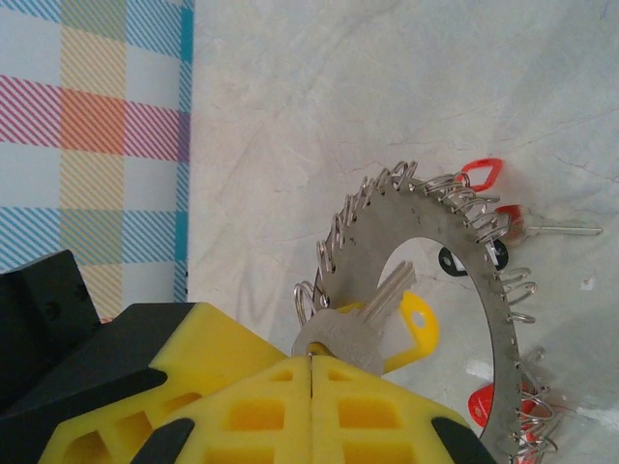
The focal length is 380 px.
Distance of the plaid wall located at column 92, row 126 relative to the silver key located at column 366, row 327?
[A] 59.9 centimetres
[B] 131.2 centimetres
A
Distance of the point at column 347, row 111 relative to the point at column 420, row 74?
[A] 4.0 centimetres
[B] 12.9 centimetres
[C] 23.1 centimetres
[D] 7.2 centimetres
D
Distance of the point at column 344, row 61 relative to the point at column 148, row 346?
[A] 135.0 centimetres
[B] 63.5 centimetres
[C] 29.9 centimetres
C
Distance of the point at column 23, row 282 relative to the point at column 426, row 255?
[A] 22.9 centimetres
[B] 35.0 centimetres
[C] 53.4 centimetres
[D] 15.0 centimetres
A
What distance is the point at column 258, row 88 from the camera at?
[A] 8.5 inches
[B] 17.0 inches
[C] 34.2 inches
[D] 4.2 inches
B
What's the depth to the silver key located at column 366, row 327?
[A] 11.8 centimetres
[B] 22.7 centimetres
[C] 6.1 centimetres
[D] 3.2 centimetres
A
